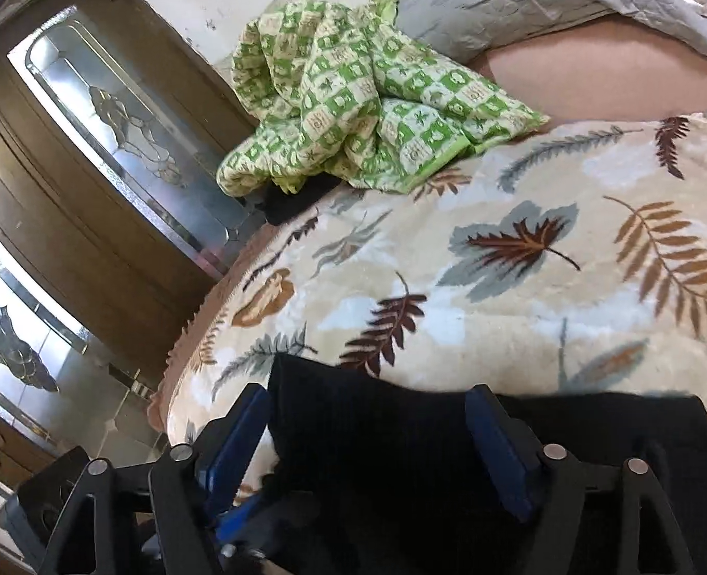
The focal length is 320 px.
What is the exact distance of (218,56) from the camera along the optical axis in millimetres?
921

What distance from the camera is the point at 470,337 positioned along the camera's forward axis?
258 millimetres

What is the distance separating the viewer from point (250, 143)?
0.602m

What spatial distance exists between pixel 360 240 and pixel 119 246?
85.8cm

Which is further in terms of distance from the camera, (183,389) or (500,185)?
(183,389)

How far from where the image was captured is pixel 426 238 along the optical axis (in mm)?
381

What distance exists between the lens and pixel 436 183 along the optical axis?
0.445 m

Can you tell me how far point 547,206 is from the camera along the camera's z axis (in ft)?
0.974

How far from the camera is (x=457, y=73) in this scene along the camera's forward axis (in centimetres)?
40.1

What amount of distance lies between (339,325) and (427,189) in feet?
0.823

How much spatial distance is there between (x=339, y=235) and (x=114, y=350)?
0.890 metres

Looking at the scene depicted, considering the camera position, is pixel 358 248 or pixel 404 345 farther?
pixel 358 248

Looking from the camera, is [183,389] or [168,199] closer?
[183,389]

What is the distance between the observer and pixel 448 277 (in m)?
0.322

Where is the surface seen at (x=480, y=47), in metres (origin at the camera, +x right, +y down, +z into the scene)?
(0.201, -0.397, 0.383)

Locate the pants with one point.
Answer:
[384, 465]

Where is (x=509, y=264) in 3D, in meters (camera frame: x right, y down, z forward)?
(0.150, -0.023, 0.282)

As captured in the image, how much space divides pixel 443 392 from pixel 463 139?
36.7 centimetres
